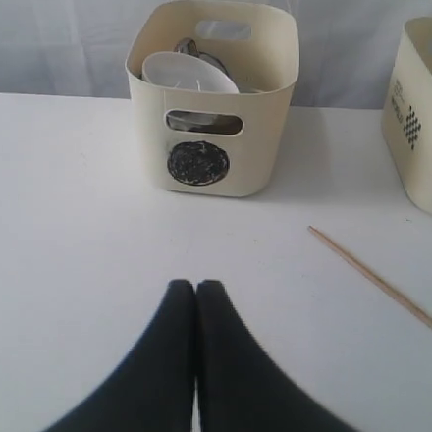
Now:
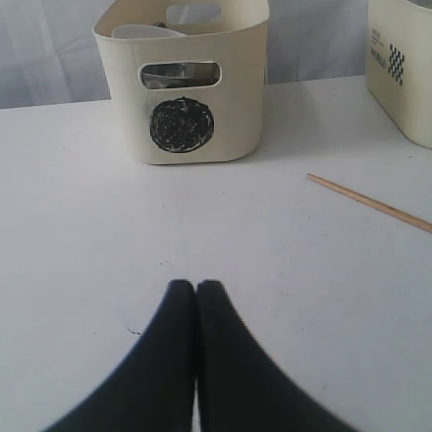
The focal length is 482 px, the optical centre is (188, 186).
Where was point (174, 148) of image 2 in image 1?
[187, 181]
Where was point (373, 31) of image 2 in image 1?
[397, 82]
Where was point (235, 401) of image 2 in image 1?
on the gripper
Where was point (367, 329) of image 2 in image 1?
[339, 410]
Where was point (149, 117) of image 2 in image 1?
[169, 152]
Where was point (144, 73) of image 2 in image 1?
[170, 115]
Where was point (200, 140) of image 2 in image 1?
[213, 178]
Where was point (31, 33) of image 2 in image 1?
[59, 21]
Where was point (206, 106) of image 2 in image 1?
[224, 151]
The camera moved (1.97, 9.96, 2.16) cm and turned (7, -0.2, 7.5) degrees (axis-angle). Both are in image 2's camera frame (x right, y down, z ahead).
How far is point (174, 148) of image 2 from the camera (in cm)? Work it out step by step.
Same point in image 1: (187, 181)
Lens distortion: small
With the camera's turn undone = (187, 181) rotated by (-7, 0.2, -7.5) degrees = (192, 240)
Disparity in y = 240 - 148 = 92 px
Pixels from centre = 240 - 186 = 54 px
Depth = (focal length * move down - pixels from centre * move ahead) / disparity = (482 * 9.96 - 54 * 2.16) / 92 = (4800.72 - 116.64) / 92 = 4684.08 / 92 = 50.9 cm
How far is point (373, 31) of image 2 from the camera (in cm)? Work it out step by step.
Same point in image 1: (397, 82)
Lens distortion: small
With the camera's turn undone = (397, 82) rotated by (-7, 0.2, -7.5) degrees = (383, 116)
Disparity in y = 116 - 31 = 85 px
Pixels from centre = 116 - 186 = -70 px
Depth = (focal length * move down - pixels from centre * move ahead) / disparity = (482 * 9.96 - (-70) * 2.16) / 85 = (4800.72 - (-151.2)) / 85 = 4951.92 / 85 = 58.3 cm
